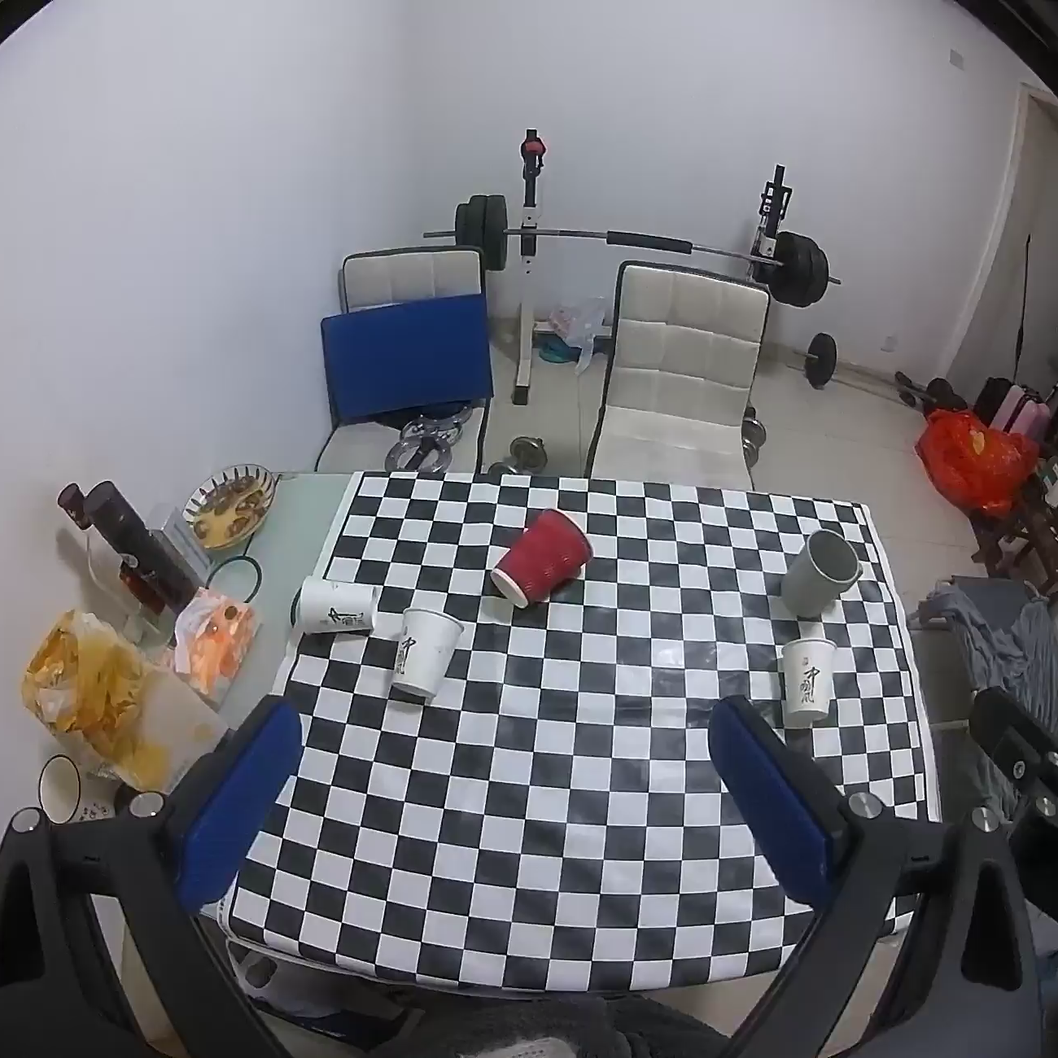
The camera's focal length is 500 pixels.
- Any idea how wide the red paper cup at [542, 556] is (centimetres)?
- 8 centimetres
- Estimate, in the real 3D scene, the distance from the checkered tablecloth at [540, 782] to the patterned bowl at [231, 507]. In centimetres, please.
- 63 centimetres
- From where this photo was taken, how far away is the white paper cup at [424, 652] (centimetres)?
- 54 centimetres
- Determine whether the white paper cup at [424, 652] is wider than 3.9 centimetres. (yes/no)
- yes
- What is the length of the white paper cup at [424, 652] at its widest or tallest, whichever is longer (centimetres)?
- 10 centimetres
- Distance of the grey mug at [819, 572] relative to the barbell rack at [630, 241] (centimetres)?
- 162 centimetres
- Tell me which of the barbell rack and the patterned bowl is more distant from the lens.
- the barbell rack
